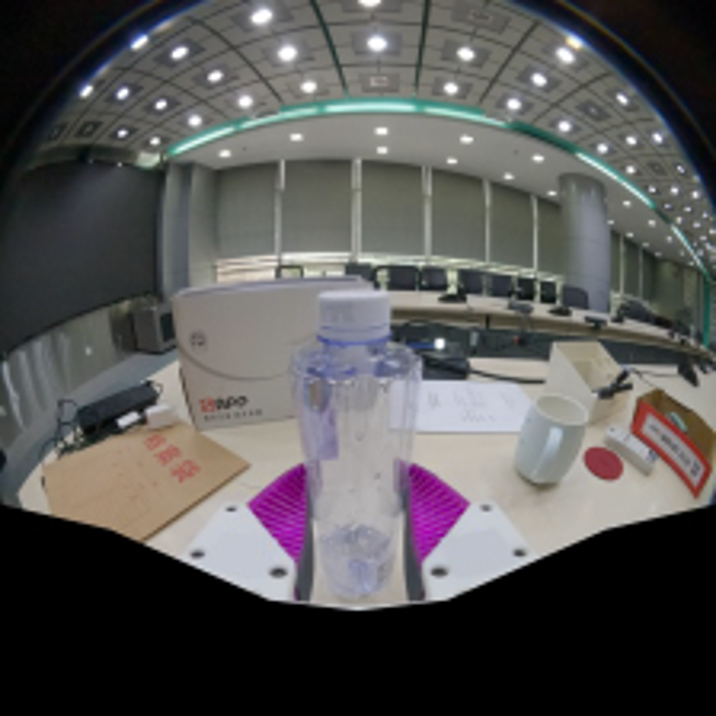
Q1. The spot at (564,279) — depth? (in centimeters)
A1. The depth is 363.7 centimeters.

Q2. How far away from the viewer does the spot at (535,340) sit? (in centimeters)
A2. That's 189.0 centimeters.

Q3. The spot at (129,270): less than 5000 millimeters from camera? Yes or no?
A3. Yes

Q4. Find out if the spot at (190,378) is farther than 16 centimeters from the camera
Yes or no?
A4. Yes

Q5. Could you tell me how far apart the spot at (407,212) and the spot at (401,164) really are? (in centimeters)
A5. I'd say 100.1 centimeters.

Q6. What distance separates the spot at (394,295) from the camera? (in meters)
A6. 2.224 meters, roughly.

